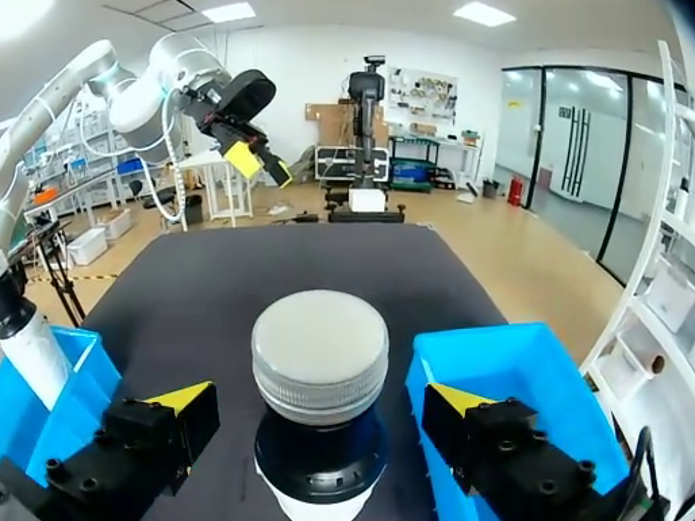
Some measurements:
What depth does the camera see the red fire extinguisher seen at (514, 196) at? about 337 centimeters
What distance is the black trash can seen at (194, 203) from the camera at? about 240 centimeters
